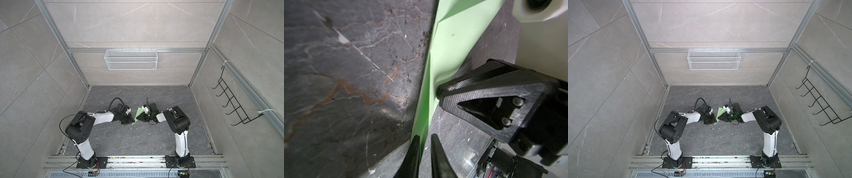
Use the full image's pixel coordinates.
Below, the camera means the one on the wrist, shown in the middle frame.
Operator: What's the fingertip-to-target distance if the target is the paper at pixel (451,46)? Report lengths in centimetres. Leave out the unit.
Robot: 9.0
